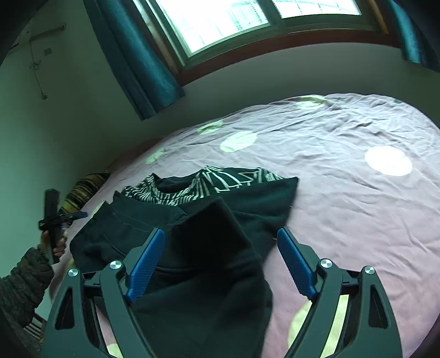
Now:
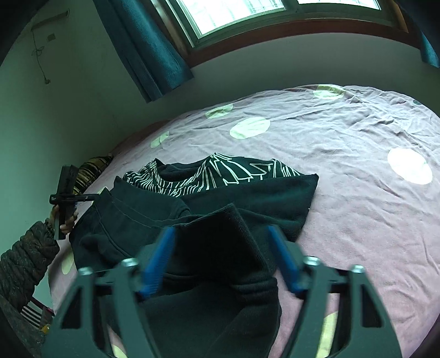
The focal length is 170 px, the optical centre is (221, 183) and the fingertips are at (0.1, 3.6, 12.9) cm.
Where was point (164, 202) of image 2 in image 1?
[163, 211]
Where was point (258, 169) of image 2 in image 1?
[246, 177]
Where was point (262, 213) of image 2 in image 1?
[250, 212]
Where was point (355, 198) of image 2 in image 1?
[333, 194]
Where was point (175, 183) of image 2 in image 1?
[172, 194]
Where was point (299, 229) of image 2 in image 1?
[283, 224]
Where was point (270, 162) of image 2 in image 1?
[256, 170]
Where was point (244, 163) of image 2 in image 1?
[233, 173]
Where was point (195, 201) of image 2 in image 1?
[191, 208]
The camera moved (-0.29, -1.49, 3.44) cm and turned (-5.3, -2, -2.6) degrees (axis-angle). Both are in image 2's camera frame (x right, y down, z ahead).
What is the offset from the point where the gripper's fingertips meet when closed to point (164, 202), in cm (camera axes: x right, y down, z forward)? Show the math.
Match in image 1: (163, 211)
Lens distortion: small
With the camera's turn undone = (163, 211) rotated by (5.3, 2, 2.6) degrees = (169, 192)
Parallax in y = 192 - 202 = -10 px
Pixels from centre = 192 - 183 = 9 px
Depth = (focal length * move down - pixels from centre * move ahead) / parallax = (170 * (-1.49) - 9 * 3.44) / (-10) = (-253.3 - 30.96) / (-10) = -284.26 / (-10) = 28.4 cm
Right of the camera: about -10.0 cm
Down from the camera: about 3.3 cm
From the fingertips = (right, down, depth) - fingertips = (-10.0, 3.3, 28.4) - (0.1, 3.6, 12.9) = (-10.1, -0.3, 15.5) cm
Between the fingers? no
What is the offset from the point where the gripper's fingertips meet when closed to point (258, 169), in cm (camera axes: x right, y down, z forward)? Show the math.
Match in image 1: (246, 177)
Lens distortion: small
With the camera's turn undone = (246, 177) rotated by (5.3, 2, 2.6) degrees = (253, 162)
Parallax in y = 162 - 169 = -7 px, too small to triangulate
Depth: about 26.5 cm
Right of the camera: about 5.9 cm
Down from the camera: about -2.3 cm
From the fingertips = (right, down, depth) - fingertips = (5.9, -2.3, 26.5) - (0.1, 3.6, 12.9) = (5.8, -5.9, 13.6) cm
Between the fingers? no
